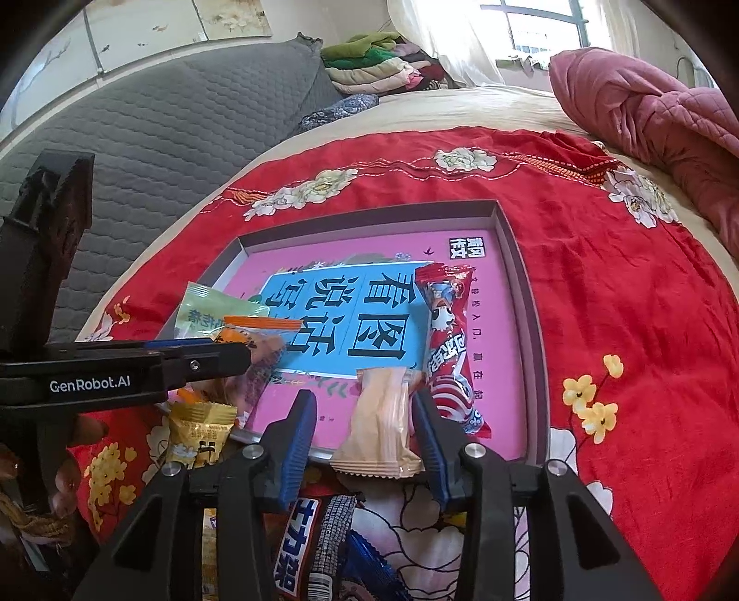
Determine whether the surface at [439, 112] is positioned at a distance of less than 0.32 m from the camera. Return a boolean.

false

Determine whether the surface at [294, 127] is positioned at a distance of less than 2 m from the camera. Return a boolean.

true

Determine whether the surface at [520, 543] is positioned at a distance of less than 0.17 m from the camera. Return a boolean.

true

